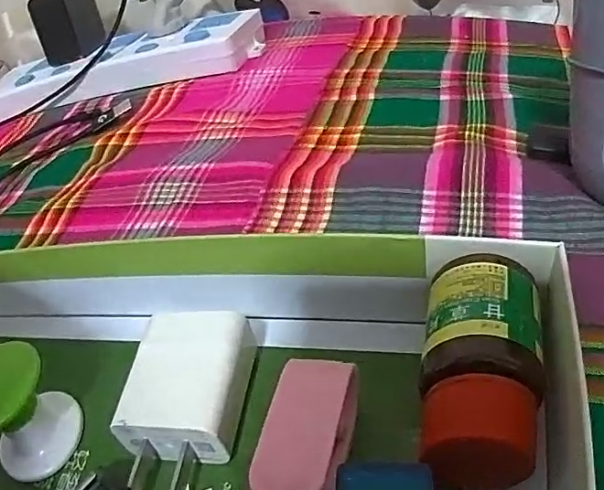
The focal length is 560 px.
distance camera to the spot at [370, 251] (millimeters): 156
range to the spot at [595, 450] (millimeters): 126
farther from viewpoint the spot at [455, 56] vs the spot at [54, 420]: spot at [455, 56]
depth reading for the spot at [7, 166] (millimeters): 347
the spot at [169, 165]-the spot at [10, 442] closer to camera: spot at [10, 442]
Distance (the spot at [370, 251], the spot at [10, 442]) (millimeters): 127
